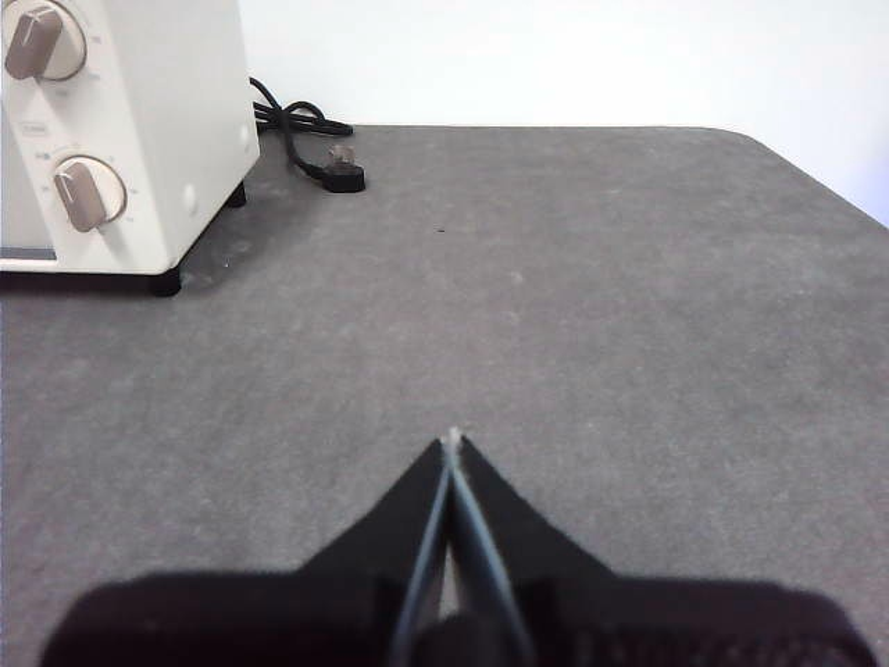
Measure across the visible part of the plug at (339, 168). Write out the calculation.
Physical size ≈ 3.5 cm
Edges: (324, 168), (363, 168)
Size in pixels = 363 - 324 = 39 px
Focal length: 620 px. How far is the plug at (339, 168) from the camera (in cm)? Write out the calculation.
Depth = focal length × physical size / size in pixels = 620 × 3.5 / 39 = 55.6 cm
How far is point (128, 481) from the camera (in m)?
0.271
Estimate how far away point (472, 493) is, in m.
0.102
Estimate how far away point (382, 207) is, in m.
0.534
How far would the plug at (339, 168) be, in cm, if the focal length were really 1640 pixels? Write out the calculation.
Depth = focal length × physical size / size in pixels = 1640 × 3.5 / 39 = 147.2 cm
